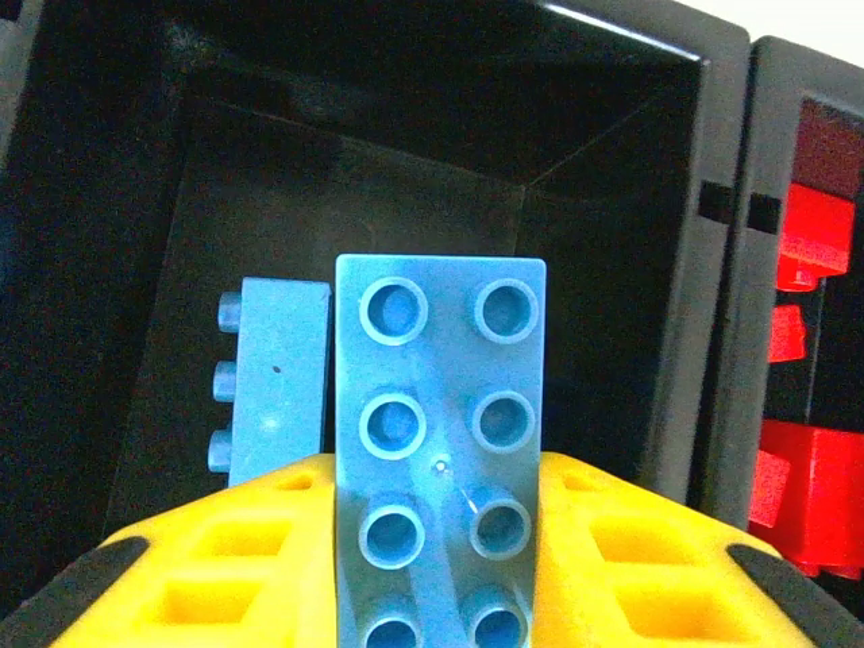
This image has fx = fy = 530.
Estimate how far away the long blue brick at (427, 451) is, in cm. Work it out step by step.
Physical span: about 3.1 cm
Edge pixels: (336, 451), (539, 451)
Apparent span = 539 - 336 = 203 px
Depth = focal length * physical span / apparent span = 530 * 3.1 / 203 = 8.1 cm
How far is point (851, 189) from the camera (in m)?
0.13
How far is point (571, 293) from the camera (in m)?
0.12
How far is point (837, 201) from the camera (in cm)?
13.4
